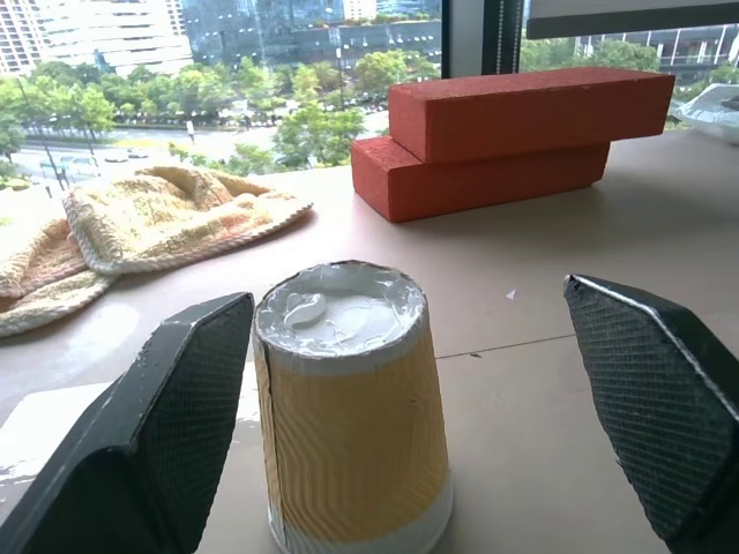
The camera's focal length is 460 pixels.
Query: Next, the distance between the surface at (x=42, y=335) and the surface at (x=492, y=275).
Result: 287mm
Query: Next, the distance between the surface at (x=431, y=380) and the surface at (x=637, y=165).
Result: 489mm
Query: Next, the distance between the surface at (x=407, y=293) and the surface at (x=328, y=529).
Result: 74mm
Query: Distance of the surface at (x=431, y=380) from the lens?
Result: 138mm
